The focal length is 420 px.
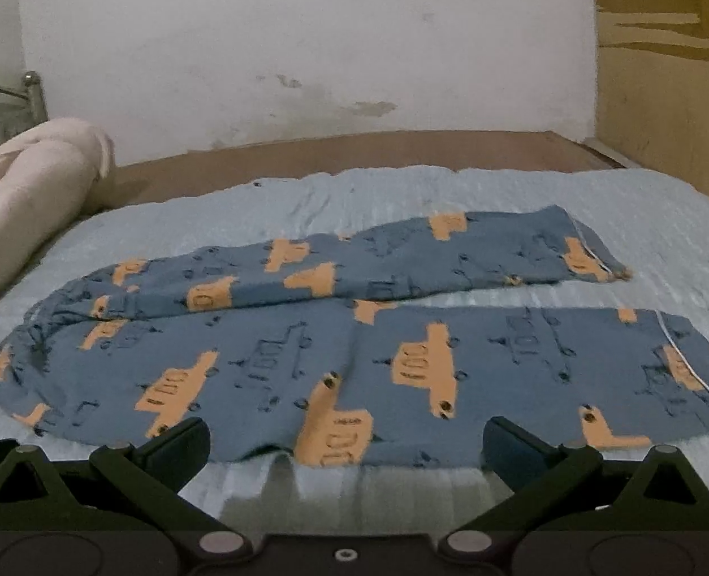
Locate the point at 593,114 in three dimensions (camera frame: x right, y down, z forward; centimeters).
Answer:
(88.7, -66.1, 130.2)

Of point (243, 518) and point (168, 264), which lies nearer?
point (243, 518)

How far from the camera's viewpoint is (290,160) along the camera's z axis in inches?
45.02

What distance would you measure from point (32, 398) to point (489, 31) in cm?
155.2

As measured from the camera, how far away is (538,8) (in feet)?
3.744

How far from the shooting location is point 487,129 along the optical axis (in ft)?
4.586

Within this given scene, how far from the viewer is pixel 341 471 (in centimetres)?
19.7

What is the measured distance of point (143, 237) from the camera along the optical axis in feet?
1.968

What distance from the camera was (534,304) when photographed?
0.332 meters

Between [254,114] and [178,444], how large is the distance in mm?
1554

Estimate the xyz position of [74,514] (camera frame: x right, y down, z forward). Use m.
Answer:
(-0.046, 0.037, 0.051)

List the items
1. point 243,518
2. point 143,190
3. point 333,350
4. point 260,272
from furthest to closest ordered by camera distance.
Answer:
point 143,190 > point 260,272 > point 333,350 > point 243,518

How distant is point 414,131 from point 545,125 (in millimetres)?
497

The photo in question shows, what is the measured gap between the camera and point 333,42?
1.301 meters

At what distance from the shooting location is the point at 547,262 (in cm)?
39.4

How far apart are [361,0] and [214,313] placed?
4.373ft

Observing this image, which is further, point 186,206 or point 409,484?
point 186,206

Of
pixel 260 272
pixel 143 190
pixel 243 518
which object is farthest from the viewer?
pixel 143 190

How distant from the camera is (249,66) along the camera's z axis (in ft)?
4.474

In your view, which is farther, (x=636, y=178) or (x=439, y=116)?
(x=439, y=116)

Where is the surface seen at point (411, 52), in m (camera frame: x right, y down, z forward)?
(0.198, -0.818, 1.295)

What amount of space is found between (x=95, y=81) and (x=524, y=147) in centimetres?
167.6

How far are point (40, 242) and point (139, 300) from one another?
0.487 meters
